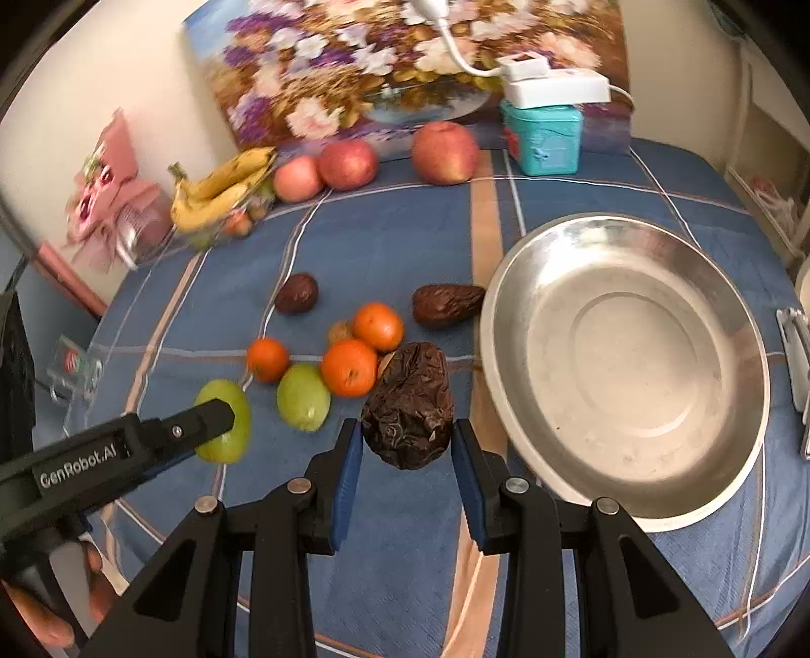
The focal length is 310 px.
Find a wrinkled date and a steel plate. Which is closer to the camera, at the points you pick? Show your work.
Wrinkled date: at (409, 405), depth: about 10.6 cm
Steel plate: at (628, 486), depth: about 13.7 cm
Compare the depths: 10.6 < 13.7
Closer: wrinkled date
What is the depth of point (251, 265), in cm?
33.6
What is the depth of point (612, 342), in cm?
18.5
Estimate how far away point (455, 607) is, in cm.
13.2
